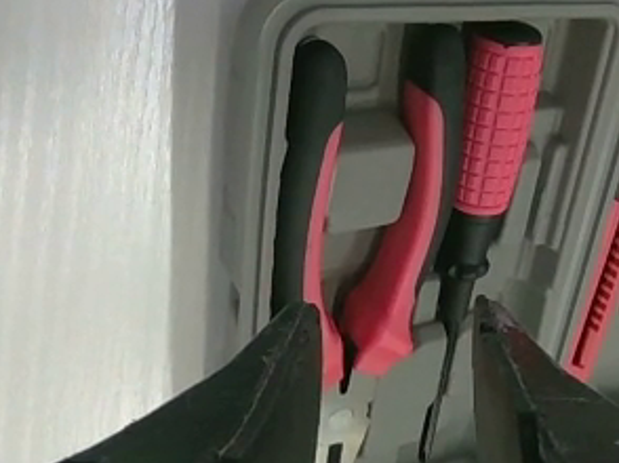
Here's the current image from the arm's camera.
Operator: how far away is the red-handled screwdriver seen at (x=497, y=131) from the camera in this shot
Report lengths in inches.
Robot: 9.0 inches
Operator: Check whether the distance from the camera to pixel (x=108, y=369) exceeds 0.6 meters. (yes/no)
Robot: No
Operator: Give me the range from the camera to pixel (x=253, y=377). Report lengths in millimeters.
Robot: 106 millimeters
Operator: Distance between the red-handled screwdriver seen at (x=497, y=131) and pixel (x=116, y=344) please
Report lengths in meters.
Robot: 0.121 meters
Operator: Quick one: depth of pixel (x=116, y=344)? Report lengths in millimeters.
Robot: 230 millimeters
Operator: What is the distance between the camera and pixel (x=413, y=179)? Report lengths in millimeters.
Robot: 230 millimeters
